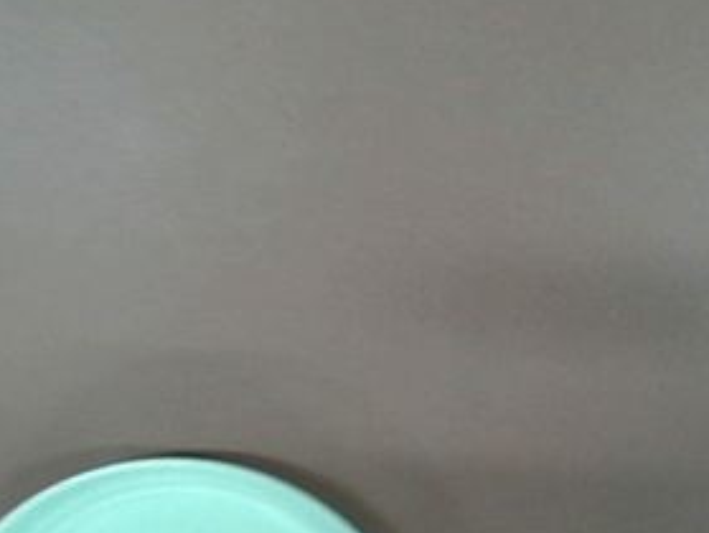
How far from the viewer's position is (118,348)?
0.394m

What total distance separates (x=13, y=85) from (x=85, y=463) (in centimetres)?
15.1

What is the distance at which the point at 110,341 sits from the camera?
394 mm

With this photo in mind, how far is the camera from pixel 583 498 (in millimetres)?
398

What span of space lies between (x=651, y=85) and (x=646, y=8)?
1.13 inches

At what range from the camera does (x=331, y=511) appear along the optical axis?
398 mm

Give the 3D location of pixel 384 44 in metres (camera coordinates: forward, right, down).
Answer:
(0.387, 0.012, -0.084)

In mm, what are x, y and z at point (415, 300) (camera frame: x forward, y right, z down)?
(393, 24, 14)

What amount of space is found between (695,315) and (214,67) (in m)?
0.213

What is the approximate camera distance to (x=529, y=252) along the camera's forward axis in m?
0.392

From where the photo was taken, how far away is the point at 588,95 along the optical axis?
0.388 metres

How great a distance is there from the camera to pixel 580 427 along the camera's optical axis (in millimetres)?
396

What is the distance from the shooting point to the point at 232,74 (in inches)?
15.25

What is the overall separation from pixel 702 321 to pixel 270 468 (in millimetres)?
185

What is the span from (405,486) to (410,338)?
6.1cm

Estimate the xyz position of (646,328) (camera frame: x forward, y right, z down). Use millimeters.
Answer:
(394, 118, 25)

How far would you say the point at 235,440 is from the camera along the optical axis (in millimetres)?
396

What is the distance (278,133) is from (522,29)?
102mm
